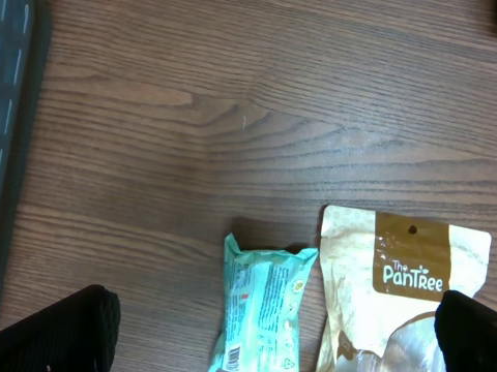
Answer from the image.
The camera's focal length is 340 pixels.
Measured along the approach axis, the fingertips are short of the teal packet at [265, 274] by 14 centimeters.
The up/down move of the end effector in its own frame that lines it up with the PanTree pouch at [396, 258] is 10 centimeters down.
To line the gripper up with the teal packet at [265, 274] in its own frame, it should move 1 centimeter left and 11 centimeters down.
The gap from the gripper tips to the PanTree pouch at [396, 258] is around 21 centimeters.
